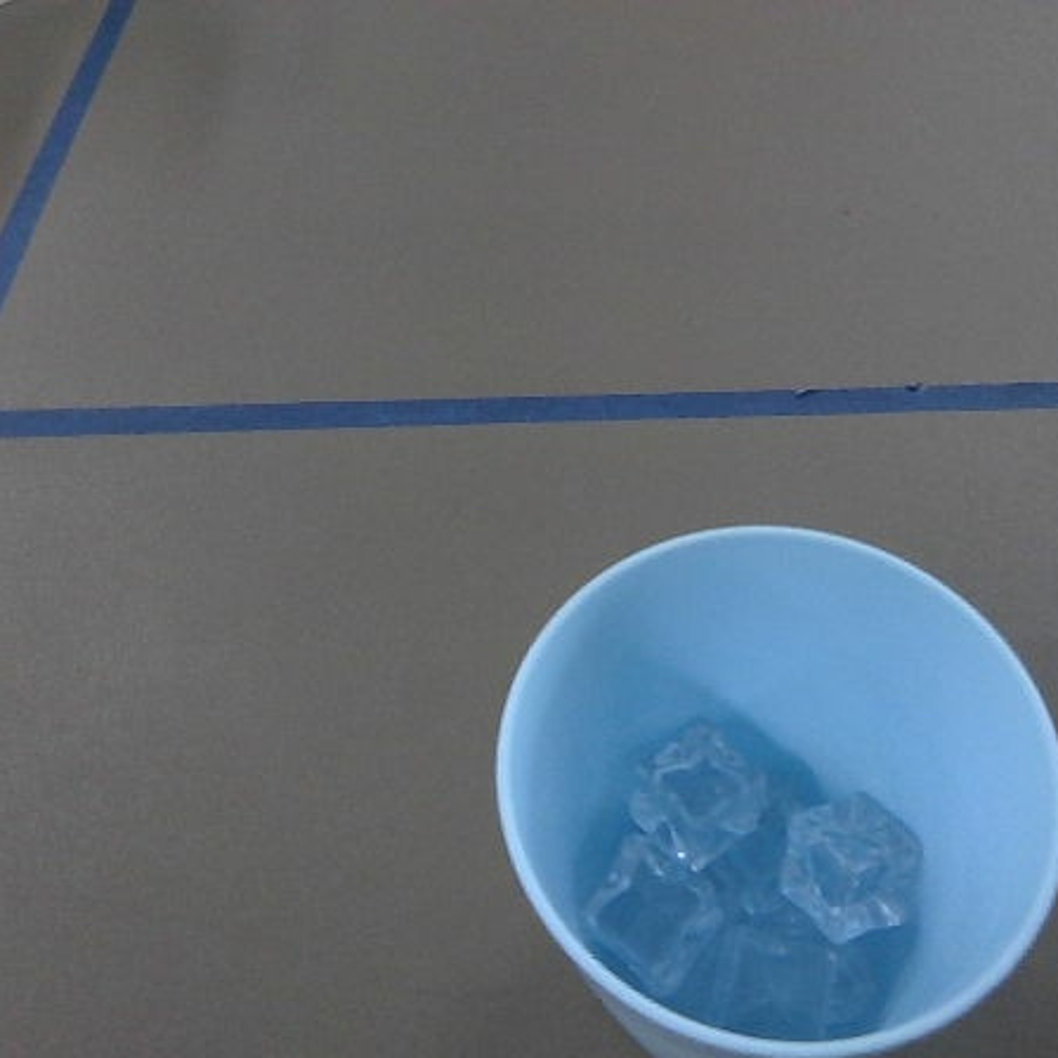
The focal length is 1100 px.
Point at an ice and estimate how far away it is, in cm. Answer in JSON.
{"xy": [848, 860], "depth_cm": 19.0}
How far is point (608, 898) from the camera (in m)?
0.185
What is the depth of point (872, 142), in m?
0.369
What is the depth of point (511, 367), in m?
0.307
